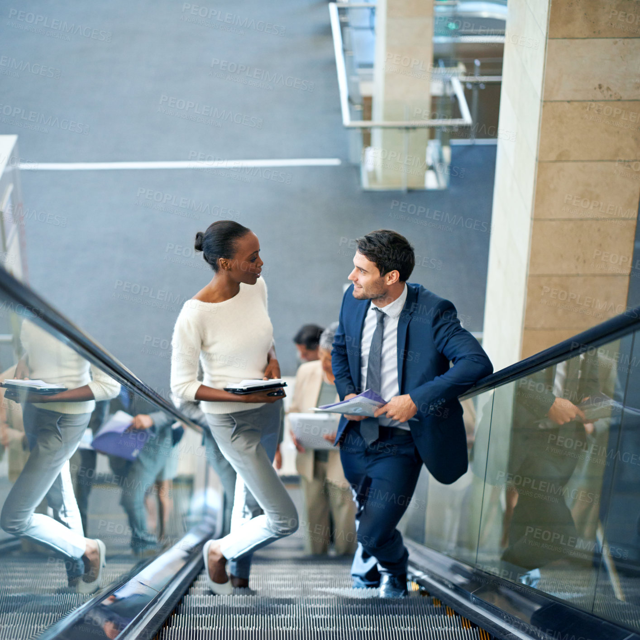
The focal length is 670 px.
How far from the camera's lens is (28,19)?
15.2m

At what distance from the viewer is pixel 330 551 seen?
19.1 feet

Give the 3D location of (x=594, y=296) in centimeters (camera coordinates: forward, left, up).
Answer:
(477, -196, 17)

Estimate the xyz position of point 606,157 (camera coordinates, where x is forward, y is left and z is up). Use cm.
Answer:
(444, -190, 108)

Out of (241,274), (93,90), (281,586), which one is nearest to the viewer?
(241,274)

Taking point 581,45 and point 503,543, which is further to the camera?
point 581,45

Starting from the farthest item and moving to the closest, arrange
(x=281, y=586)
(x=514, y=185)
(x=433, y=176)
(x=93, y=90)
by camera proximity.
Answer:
1. (x=93, y=90)
2. (x=433, y=176)
3. (x=514, y=185)
4. (x=281, y=586)

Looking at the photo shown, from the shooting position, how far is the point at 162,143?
38.5ft

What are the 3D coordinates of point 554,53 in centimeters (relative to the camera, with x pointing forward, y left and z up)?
(424, -149, 169)

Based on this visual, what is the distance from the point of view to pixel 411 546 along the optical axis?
504cm

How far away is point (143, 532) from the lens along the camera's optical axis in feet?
11.5

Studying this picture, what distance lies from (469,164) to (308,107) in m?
3.36

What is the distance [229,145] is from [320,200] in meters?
2.23

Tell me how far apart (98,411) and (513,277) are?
3.38 metres

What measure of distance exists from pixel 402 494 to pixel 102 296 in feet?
22.0

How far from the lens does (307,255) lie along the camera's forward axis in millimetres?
9664

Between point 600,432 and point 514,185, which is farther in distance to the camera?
point 514,185

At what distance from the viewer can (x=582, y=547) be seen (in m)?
2.71

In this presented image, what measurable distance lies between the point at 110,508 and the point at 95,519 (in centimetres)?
23

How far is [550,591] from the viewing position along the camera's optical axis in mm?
2863

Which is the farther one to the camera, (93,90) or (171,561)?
(93,90)

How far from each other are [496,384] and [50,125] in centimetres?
1117

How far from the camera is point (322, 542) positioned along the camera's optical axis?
570cm
